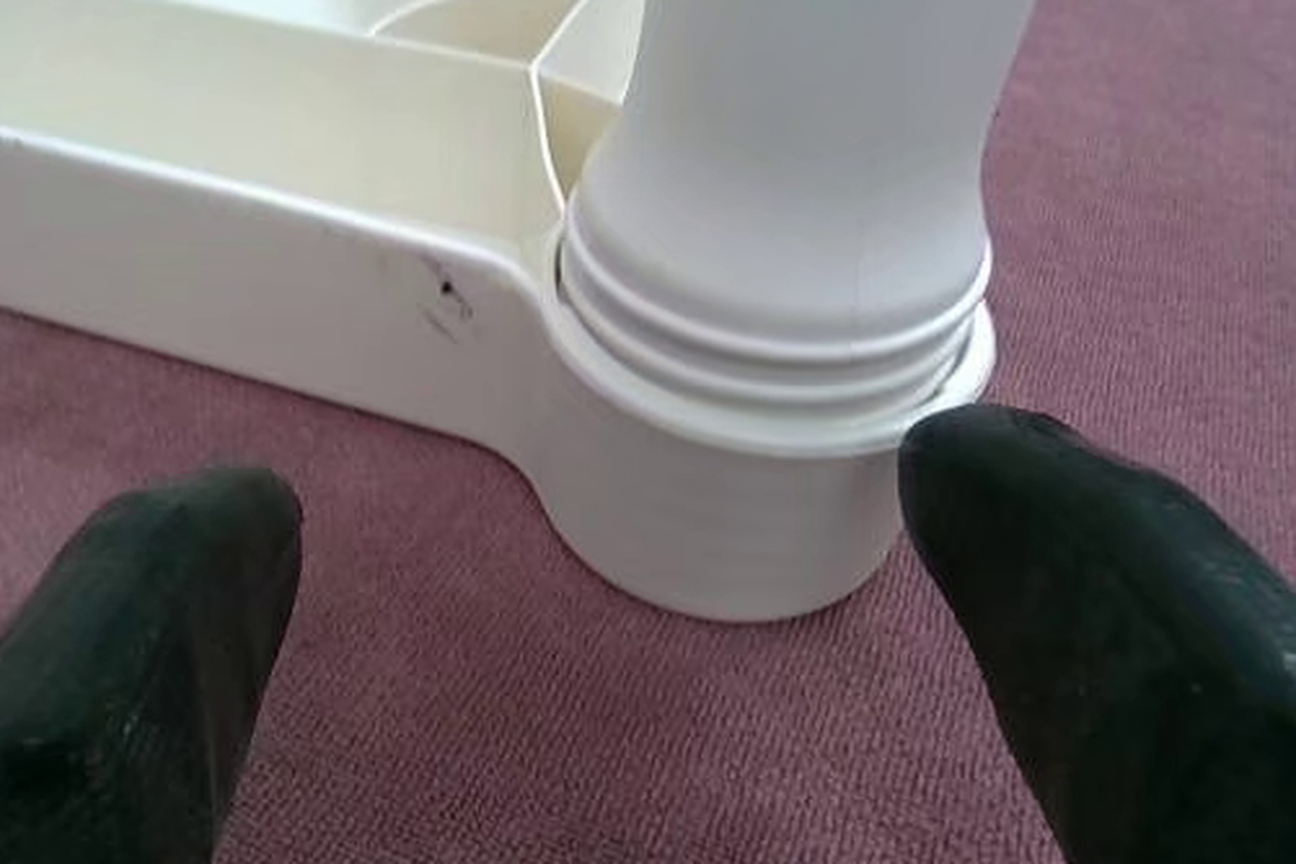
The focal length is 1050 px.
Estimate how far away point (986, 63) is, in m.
0.10
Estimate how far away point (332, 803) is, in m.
0.12
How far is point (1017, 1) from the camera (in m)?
0.10
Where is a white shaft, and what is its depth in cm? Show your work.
Position in the image: (774, 231)
Opposite edges: (642, 35), (987, 123)
Size in the image = sqrt((987 - 642)^2 + (123 - 35)^2) = 356 px
True size ≈ 3.6 cm
Distance from the camera = focal length * true size / size in the image = 1050 * 3.6 / 356 = 10.6 cm
